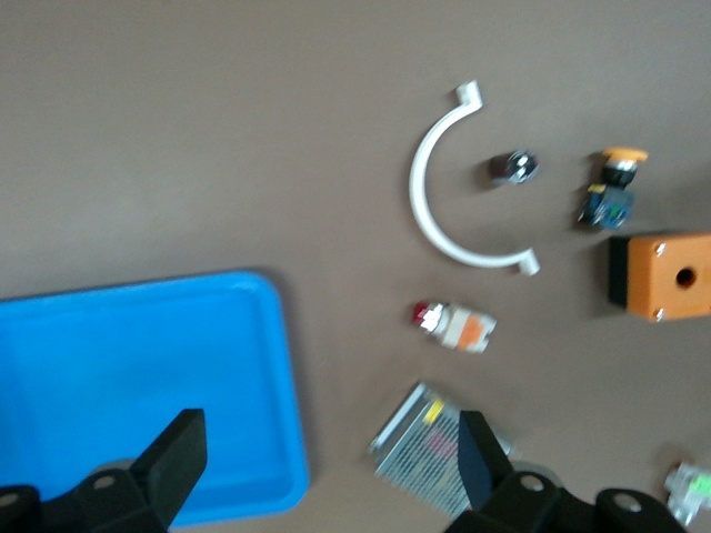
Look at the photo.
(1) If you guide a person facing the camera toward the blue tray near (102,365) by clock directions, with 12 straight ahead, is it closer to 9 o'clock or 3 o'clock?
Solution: 3 o'clock
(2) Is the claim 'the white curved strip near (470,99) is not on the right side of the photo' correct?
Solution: no
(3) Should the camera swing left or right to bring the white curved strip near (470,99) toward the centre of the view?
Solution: right
